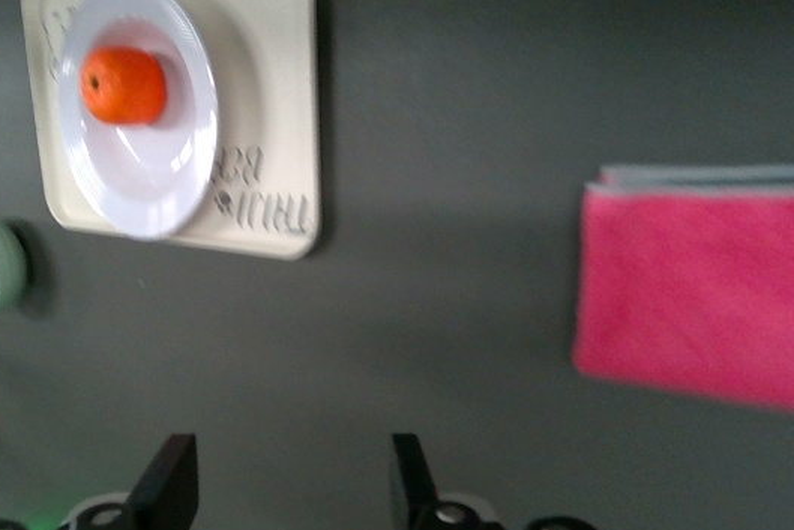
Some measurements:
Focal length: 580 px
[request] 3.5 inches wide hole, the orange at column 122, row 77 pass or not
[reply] Yes.
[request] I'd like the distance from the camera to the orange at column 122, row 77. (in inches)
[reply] From the lens, the orange at column 122, row 77 is about 19.0 inches away.
